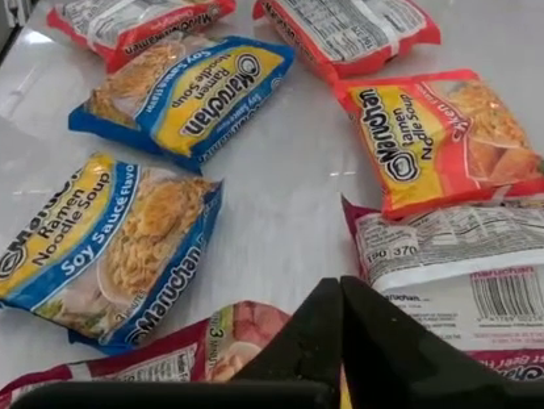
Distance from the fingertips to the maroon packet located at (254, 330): 3.2 inches.
